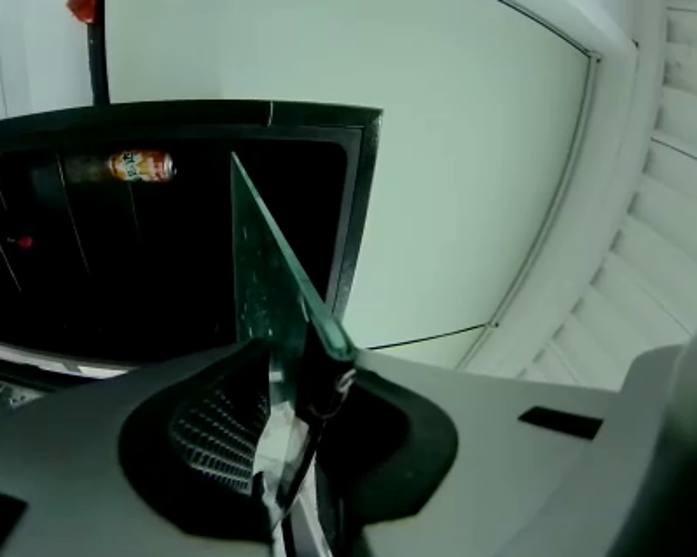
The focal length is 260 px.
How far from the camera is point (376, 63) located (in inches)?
22.64

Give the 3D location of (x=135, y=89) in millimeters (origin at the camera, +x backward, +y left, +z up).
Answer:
(-402, 520, 461)

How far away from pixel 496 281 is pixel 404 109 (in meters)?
1.103

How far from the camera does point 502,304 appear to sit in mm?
1605

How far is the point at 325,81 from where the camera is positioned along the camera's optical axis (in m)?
0.565

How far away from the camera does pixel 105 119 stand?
0.133 m

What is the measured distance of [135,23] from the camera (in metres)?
0.297

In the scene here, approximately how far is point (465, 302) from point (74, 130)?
1594 mm

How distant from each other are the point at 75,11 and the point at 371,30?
0.820 meters

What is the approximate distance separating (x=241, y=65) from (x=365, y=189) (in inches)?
21.65

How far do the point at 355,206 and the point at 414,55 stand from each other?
2.196 feet

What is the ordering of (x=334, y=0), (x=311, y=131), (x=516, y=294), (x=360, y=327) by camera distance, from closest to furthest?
(x=311, y=131) < (x=334, y=0) < (x=360, y=327) < (x=516, y=294)

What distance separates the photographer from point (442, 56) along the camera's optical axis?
61.6 centimetres

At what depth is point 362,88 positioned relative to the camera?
0.607 m

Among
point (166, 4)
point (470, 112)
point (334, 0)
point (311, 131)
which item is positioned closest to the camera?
point (311, 131)

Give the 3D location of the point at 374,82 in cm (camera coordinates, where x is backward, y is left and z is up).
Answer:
(-60.9, -10.1, 52.4)

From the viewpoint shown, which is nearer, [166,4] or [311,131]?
[311,131]

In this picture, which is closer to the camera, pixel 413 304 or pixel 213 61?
pixel 213 61

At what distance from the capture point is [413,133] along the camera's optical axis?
2.436 feet

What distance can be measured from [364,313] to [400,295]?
17.7 cm

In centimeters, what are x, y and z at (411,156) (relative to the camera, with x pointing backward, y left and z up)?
(-79.0, -21.4, 37.4)

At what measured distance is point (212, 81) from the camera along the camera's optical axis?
18.35 inches

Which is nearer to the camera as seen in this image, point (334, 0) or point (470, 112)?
point (334, 0)
